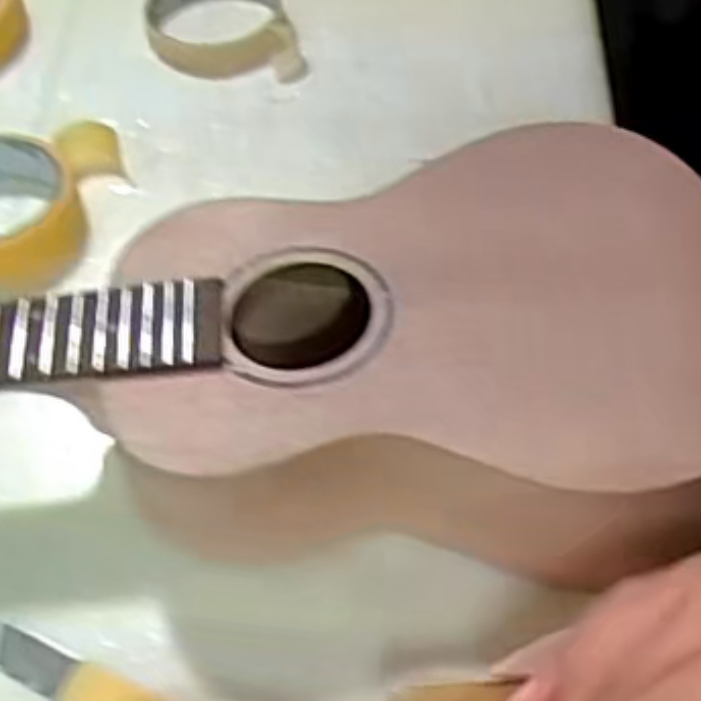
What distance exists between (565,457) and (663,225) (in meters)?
0.139

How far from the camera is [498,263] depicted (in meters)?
0.495

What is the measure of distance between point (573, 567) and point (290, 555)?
0.375ft

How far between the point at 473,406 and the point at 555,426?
3.2 centimetres

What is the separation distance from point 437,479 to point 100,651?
5.82 inches

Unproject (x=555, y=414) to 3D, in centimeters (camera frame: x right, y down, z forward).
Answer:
(7.7, 2.4, 43.1)

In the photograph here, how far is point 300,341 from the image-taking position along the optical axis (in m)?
0.550

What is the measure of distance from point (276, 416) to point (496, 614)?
11.8 cm

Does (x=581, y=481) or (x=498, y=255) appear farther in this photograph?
(x=498, y=255)

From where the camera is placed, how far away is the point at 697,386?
436 mm

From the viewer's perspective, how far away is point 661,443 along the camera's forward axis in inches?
16.47

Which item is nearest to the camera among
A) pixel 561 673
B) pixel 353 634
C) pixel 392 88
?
pixel 561 673

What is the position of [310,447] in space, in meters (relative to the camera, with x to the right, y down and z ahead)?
(-0.014, 0.036, 0.433)

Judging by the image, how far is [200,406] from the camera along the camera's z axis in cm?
45.1

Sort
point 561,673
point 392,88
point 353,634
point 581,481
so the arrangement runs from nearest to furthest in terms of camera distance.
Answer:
1. point 561,673
2. point 581,481
3. point 353,634
4. point 392,88

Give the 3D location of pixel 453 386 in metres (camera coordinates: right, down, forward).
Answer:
(0.040, 0.014, 0.445)

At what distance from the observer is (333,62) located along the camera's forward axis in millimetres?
686

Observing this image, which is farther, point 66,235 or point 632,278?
point 66,235

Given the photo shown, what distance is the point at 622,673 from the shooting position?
0.969 ft

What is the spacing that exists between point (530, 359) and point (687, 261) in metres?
0.088

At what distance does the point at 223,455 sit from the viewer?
1.430 feet

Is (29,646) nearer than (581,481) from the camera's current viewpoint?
No

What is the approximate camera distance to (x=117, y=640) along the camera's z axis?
1.517ft
